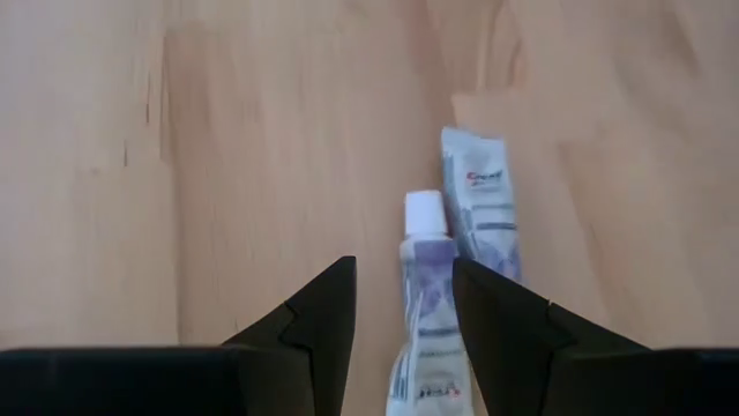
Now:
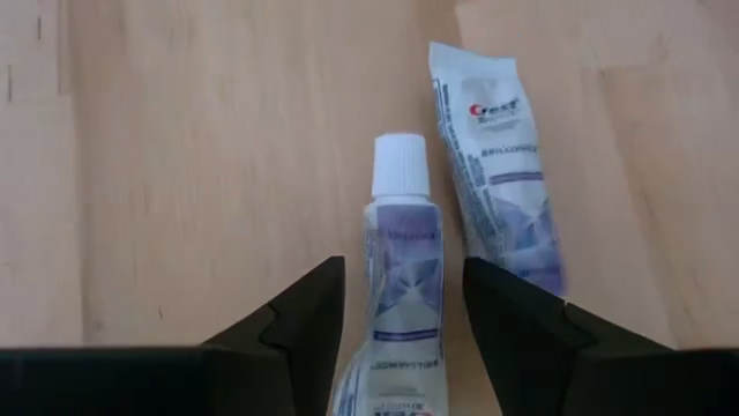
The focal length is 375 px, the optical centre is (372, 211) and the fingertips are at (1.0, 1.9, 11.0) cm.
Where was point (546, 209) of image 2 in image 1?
[515, 250]
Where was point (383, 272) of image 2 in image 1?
[420, 289]
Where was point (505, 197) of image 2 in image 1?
[486, 239]
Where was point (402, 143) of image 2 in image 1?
[426, 197]
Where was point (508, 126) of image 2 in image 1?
[493, 190]
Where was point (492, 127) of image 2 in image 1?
[482, 189]
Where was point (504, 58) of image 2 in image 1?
[492, 138]
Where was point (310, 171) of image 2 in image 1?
[348, 219]
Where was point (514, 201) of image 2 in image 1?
[493, 243]
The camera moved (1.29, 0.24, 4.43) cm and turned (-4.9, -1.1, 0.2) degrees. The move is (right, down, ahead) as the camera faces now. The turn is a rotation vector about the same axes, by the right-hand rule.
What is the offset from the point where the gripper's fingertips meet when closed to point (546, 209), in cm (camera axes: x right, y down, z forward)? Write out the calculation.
Match in image 1: (515, 250)
Lens distortion: small, but the parallax is too slight for a reliable depth
Depth ≈ 10.5 cm
Right of the camera = (x − centre x) × depth / focal length = (546 − 372) × 10.5 / 375 = 4.9 cm
Down from the camera = (y − centre y) × depth / focal length = (209 − 211) × 10.5 / 375 = -0.1 cm
Offset = (right, down, depth) − fingertips = (4.9, -0.1, 10.5) − (1.0, 1.9, 11.0) = (3.9, -2.0, -0.5) cm
Is that point where the fingertips would close? no
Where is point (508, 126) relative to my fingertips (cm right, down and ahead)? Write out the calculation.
Match in image 1: (493, 190)
Lens distortion: small
Without the rotation = (493, 190) rotated by (4.9, 1.1, -0.2) degrees = (502, 157)
Shift in y = 157 − 126 = 31 px
Pixels from centre = 157 − 211 = -54 px
Depth = (focal length × move down − pixels from centre × move ahead) / shift = (375 × 0.24 − (-54) × 4.43) / 31 = (90 − (-239.22)) / 31 = 329.22 / 31 = 10.6 cm
Right of the camera = (x − centre x) × depth / focal length = (508 − 372) × 10.6 / 375 = 3.8 cm
Down from the camera = (y − centre y) × depth / focal length = (126 − 211) × 10.6 / 375 = -2.4 cm
Offset = (right, down, depth) − fingertips = (3.8, -2.4, 10.6) − (1.0, 1.9, 11.0) = (2.8, -4.3, -0.4) cm
Is that point where the fingertips would close? no
